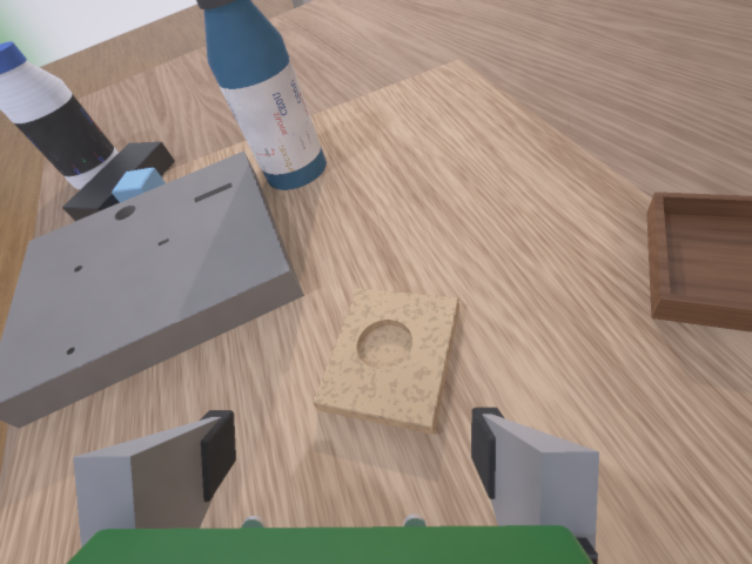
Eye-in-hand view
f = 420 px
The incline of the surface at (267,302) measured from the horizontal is 90°.
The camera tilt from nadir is 42°.
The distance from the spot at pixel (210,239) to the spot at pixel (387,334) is 13 centimetres.
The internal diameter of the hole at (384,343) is 3 centimetres.
